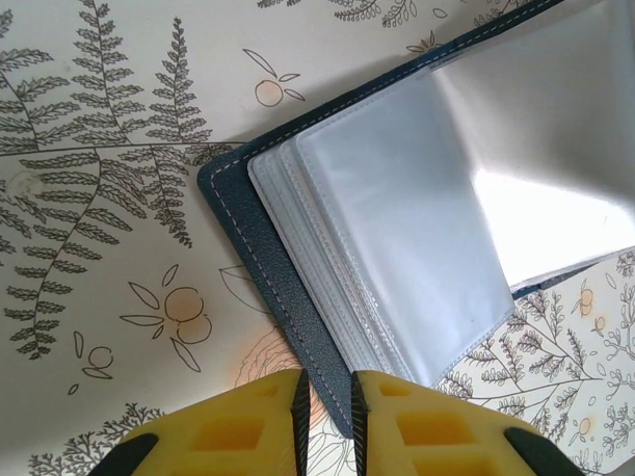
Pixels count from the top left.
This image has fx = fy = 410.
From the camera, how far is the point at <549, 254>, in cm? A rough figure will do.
16 centimeters
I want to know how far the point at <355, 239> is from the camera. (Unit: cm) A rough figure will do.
13 centimeters
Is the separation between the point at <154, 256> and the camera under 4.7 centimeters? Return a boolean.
false
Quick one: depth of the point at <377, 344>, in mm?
134 millimeters
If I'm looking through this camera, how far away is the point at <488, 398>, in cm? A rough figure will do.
17 centimeters
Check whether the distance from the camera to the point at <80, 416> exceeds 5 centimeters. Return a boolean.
true
